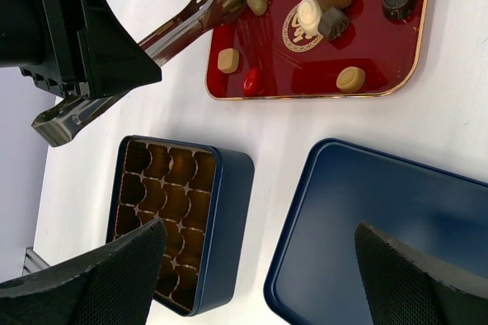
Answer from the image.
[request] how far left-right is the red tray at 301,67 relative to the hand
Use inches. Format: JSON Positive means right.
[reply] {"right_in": 1.6}
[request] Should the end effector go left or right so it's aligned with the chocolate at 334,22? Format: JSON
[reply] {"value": "right"}
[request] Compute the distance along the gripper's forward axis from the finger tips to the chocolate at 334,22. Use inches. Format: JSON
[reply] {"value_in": 8.7}
